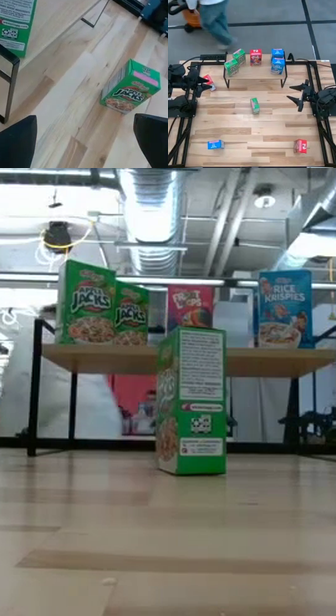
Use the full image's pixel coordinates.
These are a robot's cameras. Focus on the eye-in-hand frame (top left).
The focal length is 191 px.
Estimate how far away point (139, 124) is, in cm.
9.9
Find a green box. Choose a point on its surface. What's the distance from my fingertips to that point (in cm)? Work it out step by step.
Where the fingertips would meet: at (85, 123), depth: about 11.0 cm
Green box: at (130, 87), depth: about 37.3 cm
Ahead = object depth - fingertip depth = 37.3 - 11.0 = 26.3 cm
Right of the fingertips: about 11.4 cm
Down from the fingertips: about -2.4 cm
Total distance = sqrt(ahead^2 + right^2 + down^2) = sqrt(26.3^2 + 11.4^2 + (-2.4)^2) = 28.8 cm
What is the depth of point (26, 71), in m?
0.420
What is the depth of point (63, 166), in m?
0.343
